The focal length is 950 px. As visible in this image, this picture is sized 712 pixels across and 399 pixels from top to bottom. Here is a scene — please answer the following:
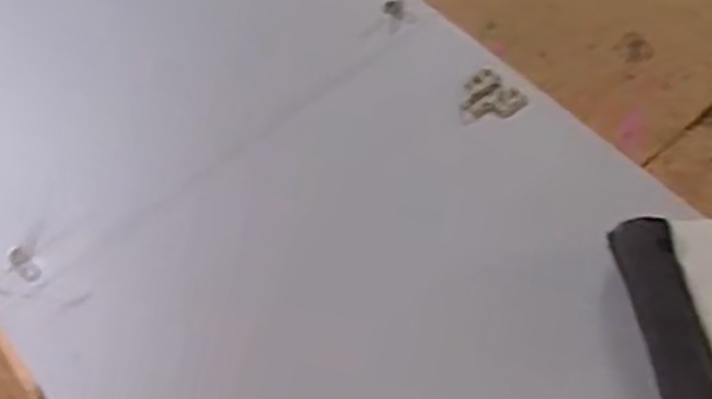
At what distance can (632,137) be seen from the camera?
2.695ft

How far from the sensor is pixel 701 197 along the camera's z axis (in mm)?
789

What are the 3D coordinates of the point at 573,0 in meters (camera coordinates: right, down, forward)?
(0.211, -0.194, 0.915)

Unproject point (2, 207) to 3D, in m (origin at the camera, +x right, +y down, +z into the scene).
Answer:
(-0.296, 0.006, 0.787)

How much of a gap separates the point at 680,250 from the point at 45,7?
633 millimetres

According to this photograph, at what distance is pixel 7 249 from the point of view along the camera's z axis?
76.6cm

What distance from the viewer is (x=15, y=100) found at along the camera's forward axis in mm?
854

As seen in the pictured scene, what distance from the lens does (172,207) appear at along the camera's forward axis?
81.7cm

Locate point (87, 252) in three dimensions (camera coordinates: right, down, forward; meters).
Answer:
(-0.221, 0.043, 0.777)

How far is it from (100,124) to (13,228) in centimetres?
13.0

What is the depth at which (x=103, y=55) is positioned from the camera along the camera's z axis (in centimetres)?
89.0

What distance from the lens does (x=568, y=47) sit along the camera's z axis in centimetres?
88.3

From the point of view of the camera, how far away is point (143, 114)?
2.838 ft

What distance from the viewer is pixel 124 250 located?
0.786m
